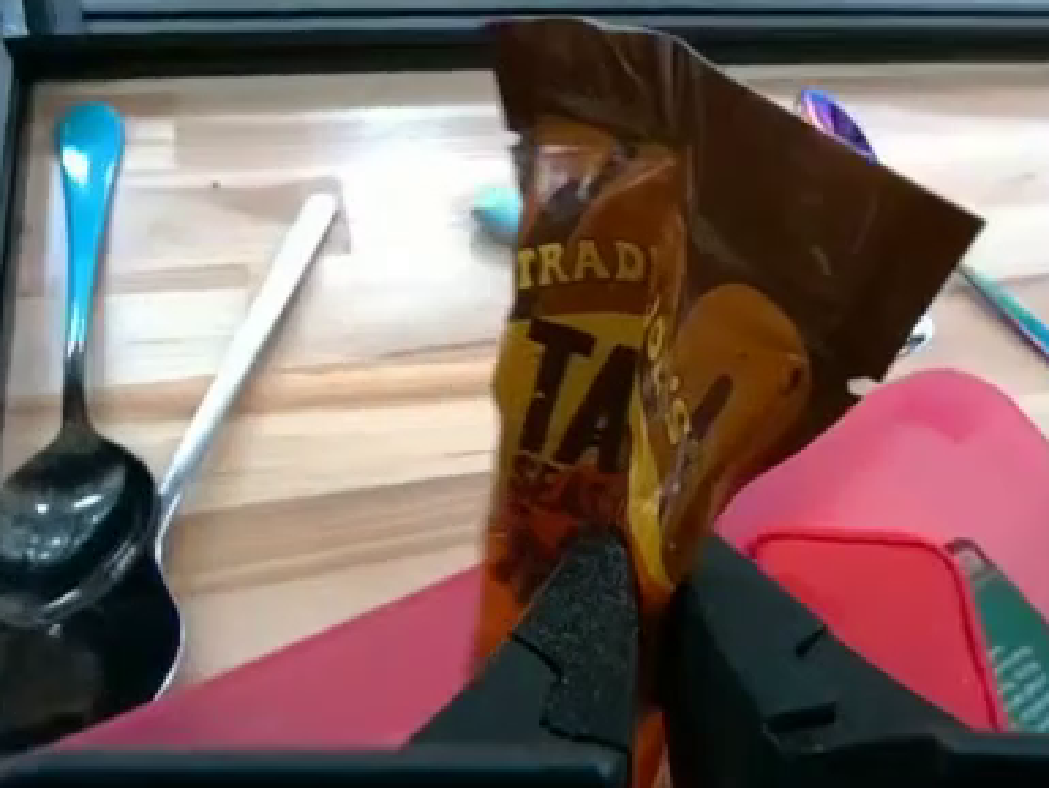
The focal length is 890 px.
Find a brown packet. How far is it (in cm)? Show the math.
Position in the image: (737, 260)
Opposite edges: (505, 337), (897, 348)
Size in the image = sqrt((897 - 505)^2 + (348 - 337)^2) = 392 px
True size: about 4.4 cm
Depth = focal length * true size / size in the image = 890 * 4.4 / 392 = 10.0 cm
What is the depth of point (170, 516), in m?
0.231
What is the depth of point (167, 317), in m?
0.268
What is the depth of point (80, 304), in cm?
26.3
